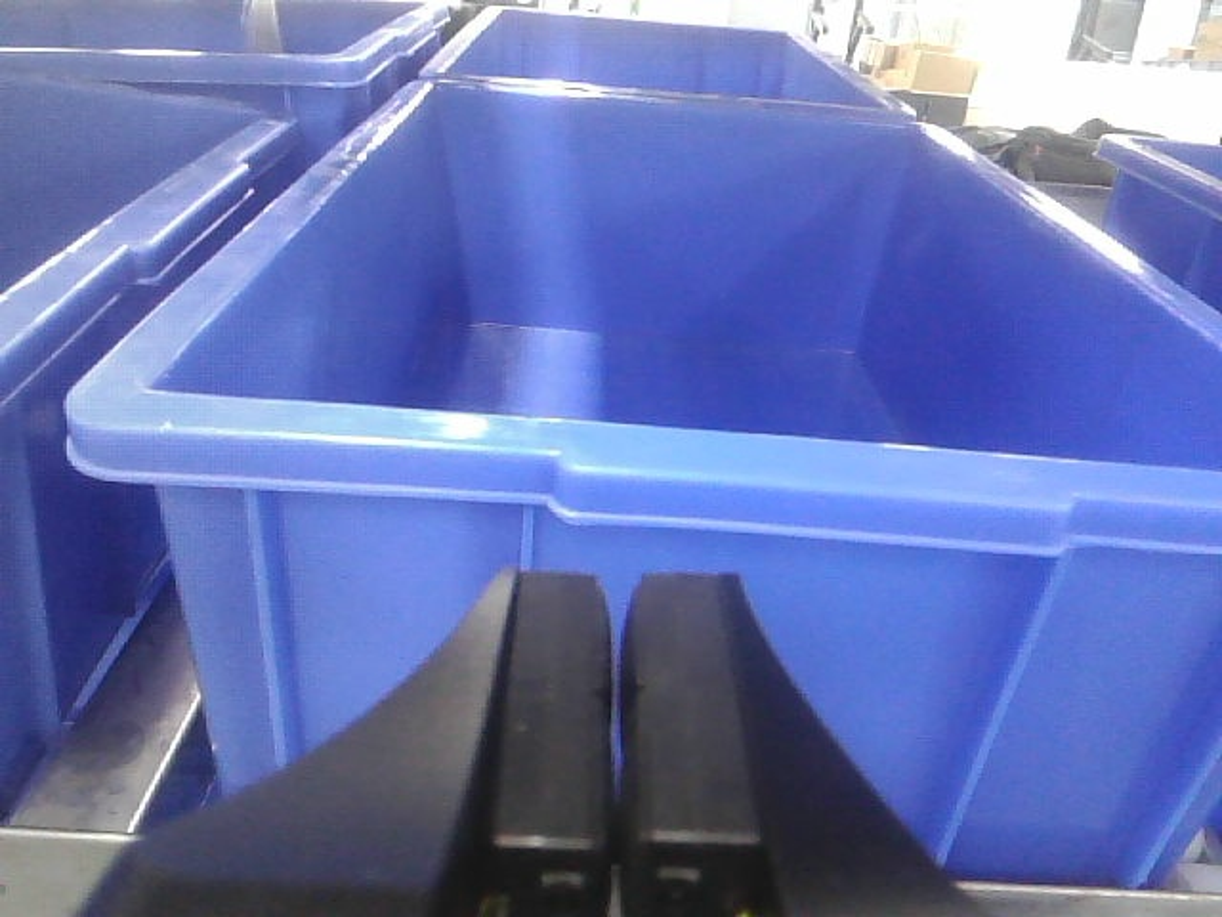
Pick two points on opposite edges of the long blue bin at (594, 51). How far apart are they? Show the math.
Real span ~ 33.9 cm
Endpoints: (451, 41), (851, 71)
Span in pixels = sqrt((851 - 451)**2 + (71 - 41)**2) = 401 px
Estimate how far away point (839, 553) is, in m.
0.240
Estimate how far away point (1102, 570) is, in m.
0.243
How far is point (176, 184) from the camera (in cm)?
38.8
